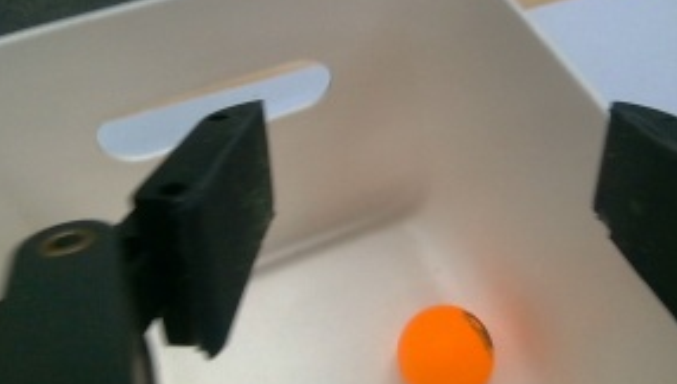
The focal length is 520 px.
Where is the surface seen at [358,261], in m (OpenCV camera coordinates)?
(0.011, 0.034, 0.255)

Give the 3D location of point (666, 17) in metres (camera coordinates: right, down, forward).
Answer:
(0.226, -0.120, 0.326)

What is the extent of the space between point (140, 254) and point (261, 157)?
3.1 centimetres

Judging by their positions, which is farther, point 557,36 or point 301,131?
point 557,36

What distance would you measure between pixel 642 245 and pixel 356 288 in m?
0.170

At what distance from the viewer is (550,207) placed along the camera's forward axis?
162 mm

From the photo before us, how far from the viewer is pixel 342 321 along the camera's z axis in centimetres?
24.3

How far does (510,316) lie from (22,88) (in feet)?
0.643

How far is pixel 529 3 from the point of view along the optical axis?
0.378m

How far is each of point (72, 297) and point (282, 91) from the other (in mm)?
257

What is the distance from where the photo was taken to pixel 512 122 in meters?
0.162

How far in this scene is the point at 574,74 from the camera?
126 millimetres

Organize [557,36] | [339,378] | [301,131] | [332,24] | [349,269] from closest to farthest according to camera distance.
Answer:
1. [332,24]
2. [301,131]
3. [339,378]
4. [349,269]
5. [557,36]

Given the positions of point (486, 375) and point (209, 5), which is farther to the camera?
point (486, 375)

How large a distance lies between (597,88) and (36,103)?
11.27 inches

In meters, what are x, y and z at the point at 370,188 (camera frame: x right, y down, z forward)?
(0.016, -0.002, 0.247)

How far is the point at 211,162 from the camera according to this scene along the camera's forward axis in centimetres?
8.7

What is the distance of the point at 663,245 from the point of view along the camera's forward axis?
0.084 meters

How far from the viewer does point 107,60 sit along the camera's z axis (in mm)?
162

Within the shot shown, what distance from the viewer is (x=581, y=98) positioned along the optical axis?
12.6 centimetres

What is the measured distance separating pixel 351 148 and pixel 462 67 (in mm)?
67

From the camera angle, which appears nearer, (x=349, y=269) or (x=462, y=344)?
(x=462, y=344)

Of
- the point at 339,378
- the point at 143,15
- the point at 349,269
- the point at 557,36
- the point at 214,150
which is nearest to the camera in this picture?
the point at 214,150
